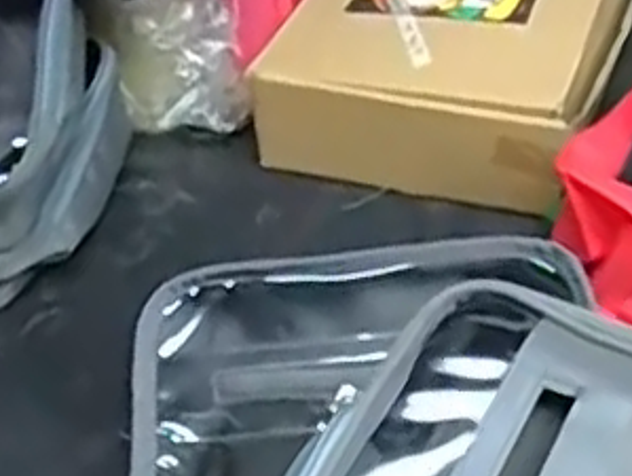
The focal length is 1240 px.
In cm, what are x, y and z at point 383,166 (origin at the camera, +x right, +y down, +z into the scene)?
(4.4, -4.7, 81.9)

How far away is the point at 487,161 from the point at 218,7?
0.213m

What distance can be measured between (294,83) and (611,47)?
0.216 meters

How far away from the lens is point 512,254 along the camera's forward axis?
24.47 inches

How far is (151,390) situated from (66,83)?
0.748ft

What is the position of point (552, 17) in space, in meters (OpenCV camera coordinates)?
(0.155, -0.144, 0.826)

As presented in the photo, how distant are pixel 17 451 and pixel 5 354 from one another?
0.268 ft

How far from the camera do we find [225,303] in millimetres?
634

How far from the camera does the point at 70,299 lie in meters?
0.748

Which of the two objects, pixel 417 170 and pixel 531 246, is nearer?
pixel 531 246

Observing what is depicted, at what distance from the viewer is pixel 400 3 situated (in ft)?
2.827

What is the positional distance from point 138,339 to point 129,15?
0.302m

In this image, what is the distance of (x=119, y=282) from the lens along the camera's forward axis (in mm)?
763

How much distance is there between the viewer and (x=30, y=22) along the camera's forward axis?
77.8 centimetres

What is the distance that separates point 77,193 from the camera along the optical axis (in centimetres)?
76.2

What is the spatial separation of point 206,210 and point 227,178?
3.5 centimetres

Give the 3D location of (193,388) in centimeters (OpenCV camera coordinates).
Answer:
(-5.9, 7.3, 60.0)

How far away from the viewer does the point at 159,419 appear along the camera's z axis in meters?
0.587

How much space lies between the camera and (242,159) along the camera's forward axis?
861 mm

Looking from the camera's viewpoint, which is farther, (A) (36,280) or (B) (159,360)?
(A) (36,280)
